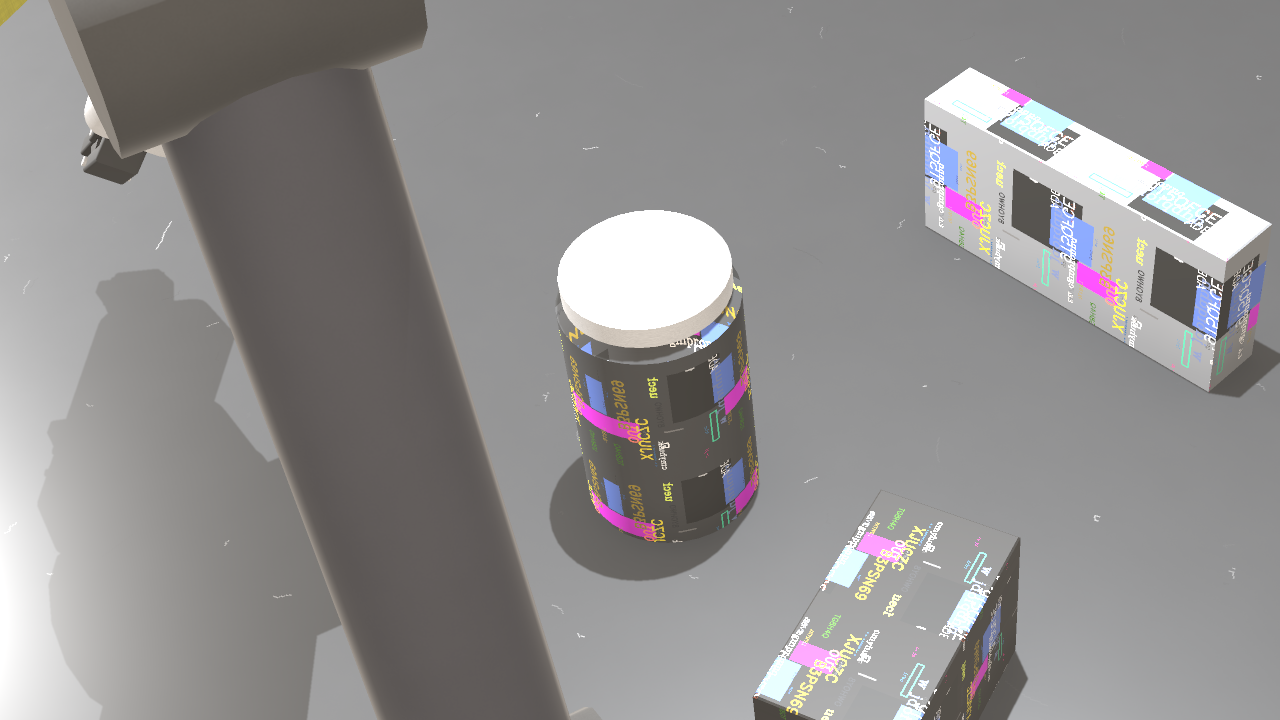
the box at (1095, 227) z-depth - 1006 millimetres
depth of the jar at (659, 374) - 888 millimetres
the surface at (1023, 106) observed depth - 1041 millimetres
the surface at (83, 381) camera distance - 1101 millimetres
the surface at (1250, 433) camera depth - 988 millimetres
